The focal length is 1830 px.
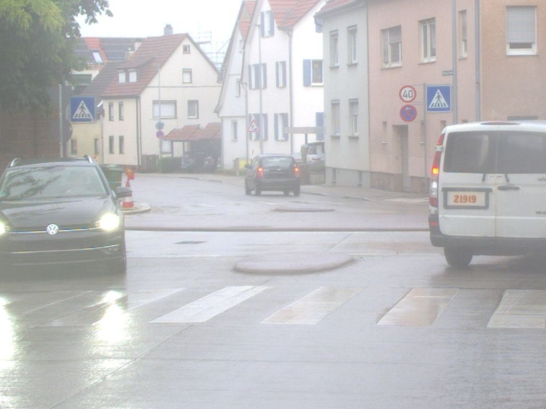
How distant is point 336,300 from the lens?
1832 centimetres

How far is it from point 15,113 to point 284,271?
2990 cm

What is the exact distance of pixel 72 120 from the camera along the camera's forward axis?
50.7m

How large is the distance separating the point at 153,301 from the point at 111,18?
29.5 metres

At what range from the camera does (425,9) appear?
6089cm

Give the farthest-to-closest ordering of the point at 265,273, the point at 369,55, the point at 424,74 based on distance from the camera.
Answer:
1. the point at 369,55
2. the point at 424,74
3. the point at 265,273

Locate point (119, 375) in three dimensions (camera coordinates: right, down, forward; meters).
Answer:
(-1.07, 1.18, 12.85)

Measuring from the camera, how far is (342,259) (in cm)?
2327

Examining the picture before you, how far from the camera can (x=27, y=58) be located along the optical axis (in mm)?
43849

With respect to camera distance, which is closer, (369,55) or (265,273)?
(265,273)

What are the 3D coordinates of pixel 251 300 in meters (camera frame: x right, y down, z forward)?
(-0.21, 0.95, 18.31)

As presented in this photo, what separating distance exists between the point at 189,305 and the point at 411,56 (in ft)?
156

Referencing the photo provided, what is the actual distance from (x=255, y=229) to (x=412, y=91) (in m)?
28.8

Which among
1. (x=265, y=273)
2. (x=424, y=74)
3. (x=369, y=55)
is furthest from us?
(x=369, y=55)

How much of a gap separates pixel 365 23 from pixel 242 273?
1945 inches

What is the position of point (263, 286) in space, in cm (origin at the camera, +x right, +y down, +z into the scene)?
(-11, 90, 2030)

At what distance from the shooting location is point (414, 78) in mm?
62920

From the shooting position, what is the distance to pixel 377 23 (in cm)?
6846

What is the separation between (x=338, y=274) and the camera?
2200 centimetres

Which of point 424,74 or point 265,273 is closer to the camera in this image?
point 265,273

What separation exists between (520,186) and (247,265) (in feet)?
12.2

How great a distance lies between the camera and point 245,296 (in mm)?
18851
